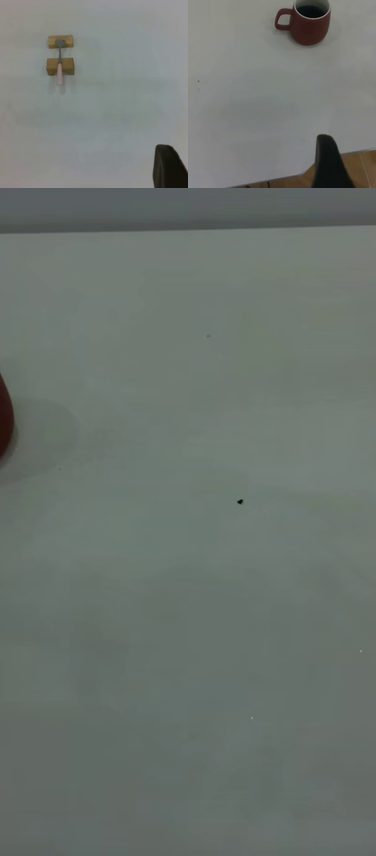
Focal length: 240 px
Now find how far the spot at <287, 77> is from the cup @ <309, 24>. In millimeters, please.

121 millimetres

how far away is the spot at <248, 150> from the spot at <375, 29>
In millimeters, please.

417 millimetres

What's the depth to the spot at <375, 29>? In millimeters, please.

595 millimetres

Can you tell how far the cup @ <309, 24> is from the camera? In millimeters, please.

501 millimetres

Depth reading at the spot at <287, 77>? In millimeters, please.

533 millimetres

